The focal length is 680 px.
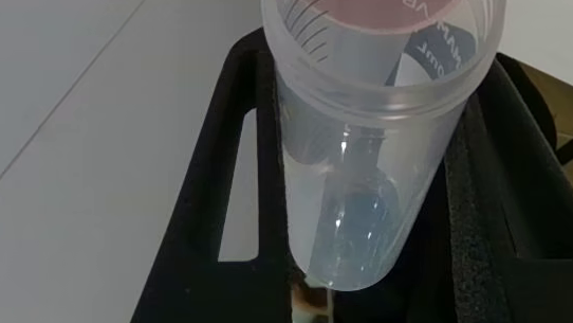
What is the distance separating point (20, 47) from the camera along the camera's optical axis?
0.343m

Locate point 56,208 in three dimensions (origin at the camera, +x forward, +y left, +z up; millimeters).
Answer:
(424, 139, -27)

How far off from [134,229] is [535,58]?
0.302 metres

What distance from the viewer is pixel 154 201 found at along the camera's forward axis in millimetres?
511

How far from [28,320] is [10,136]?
0.134m

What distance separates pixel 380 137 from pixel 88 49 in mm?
313

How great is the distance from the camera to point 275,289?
0.259 ft

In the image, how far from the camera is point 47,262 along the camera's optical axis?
436 mm

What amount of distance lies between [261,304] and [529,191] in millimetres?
40

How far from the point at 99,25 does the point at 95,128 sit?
69 millimetres

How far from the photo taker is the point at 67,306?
47.1 centimetres

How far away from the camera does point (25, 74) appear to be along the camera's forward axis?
1.169 ft

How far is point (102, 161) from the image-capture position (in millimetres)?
442

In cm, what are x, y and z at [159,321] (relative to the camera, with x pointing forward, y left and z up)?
(7.6, 1.3, -1.7)

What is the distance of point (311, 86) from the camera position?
0.100 metres

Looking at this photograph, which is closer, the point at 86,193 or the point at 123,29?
the point at 123,29

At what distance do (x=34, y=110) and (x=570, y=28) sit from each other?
279 mm

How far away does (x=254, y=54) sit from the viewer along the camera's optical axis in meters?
0.120

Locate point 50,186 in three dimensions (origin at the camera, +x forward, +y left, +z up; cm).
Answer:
(41.1, 13.9, -1.4)
